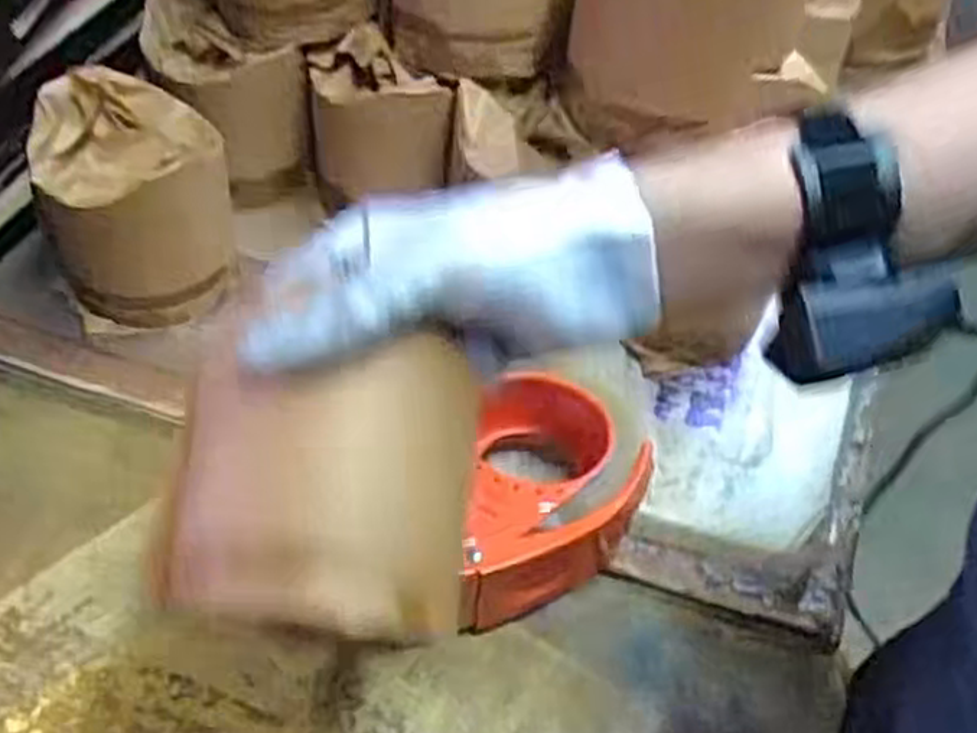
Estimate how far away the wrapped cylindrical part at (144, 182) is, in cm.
61.6
